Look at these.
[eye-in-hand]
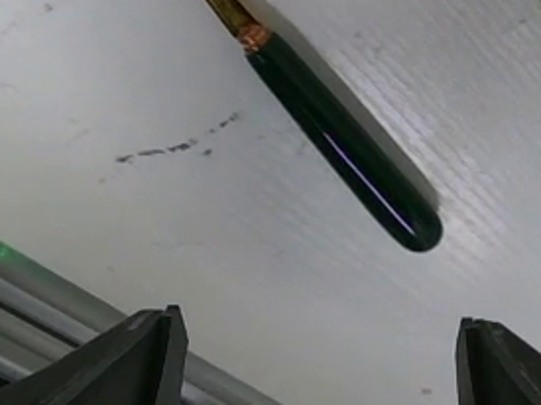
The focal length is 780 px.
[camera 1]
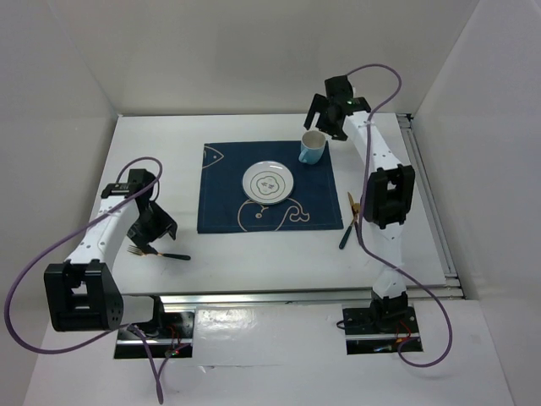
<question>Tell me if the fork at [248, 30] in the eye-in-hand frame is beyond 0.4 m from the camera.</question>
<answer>No</answer>
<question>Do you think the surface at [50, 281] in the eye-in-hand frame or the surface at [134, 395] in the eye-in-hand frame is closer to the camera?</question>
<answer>The surface at [134, 395] in the eye-in-hand frame</answer>
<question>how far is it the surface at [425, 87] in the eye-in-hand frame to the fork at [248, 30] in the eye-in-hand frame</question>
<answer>0.050 m</answer>
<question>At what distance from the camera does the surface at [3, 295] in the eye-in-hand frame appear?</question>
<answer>0.268 m</answer>
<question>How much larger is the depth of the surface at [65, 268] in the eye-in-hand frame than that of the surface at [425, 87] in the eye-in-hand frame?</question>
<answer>0.053 m</answer>
